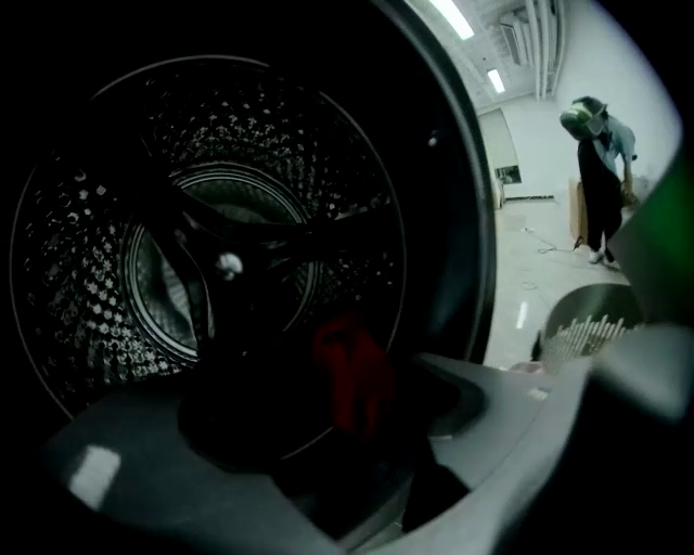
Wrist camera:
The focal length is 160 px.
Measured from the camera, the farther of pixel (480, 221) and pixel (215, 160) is pixel (215, 160).
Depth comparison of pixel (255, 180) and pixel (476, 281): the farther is pixel (255, 180).
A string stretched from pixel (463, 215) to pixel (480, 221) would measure 1.8 cm.
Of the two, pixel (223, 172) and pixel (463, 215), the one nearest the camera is pixel (463, 215).
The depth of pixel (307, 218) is 48.0 cm.
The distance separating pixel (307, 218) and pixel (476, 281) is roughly 46.1 cm.
